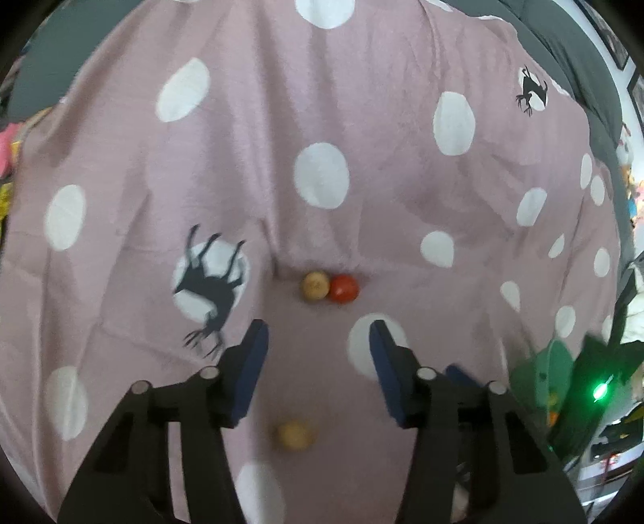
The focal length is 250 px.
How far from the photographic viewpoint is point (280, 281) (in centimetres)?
22.0

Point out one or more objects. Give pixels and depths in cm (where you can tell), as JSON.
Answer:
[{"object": "green indicator light", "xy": [601, 389]}, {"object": "single tan fruit", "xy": [295, 434], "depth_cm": 13.9}]

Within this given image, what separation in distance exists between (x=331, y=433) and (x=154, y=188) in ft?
0.84

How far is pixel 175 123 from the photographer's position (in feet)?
0.55

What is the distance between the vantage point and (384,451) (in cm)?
16.2

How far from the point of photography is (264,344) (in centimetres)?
10.5

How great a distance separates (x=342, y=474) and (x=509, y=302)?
0.39 metres

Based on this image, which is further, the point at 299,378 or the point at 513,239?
the point at 513,239

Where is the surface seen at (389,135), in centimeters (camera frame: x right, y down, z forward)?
(6.9, -13.3, 22.6)

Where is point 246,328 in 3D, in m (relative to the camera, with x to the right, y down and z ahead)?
(-0.053, 0.045, 0.163)

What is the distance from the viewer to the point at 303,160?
220 mm

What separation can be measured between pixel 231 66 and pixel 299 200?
0.15 metres

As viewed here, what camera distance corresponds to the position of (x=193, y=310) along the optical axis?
0.18 metres

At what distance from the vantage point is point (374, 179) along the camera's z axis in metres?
0.26

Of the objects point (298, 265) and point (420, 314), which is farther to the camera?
point (420, 314)

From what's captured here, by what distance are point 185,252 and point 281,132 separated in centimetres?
13.4

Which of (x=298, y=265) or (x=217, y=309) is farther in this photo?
(x=298, y=265)

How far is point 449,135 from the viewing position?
0.702 ft
